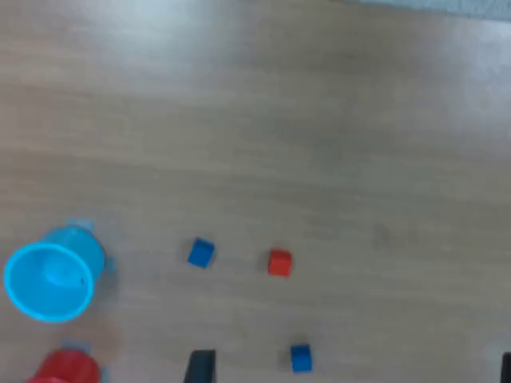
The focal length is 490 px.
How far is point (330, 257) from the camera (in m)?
0.627
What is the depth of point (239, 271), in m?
0.632
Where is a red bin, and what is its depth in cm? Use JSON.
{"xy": [66, 366], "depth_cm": 62.8}
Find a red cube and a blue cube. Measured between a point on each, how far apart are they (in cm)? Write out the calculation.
Red cube: at (281, 259), depth ~ 60.4 cm
Blue cube: at (300, 351), depth ~ 65.4 cm
Difference across the image ~ 13.2 cm
Depth difference = 65.4 - 60.4 = 5.0 cm
Straight-line distance = sqrt(difference across the image**2 + depth difference**2) = sqrt(13.2**2 + 5.0**2) = 14.1 cm
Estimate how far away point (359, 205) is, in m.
0.606
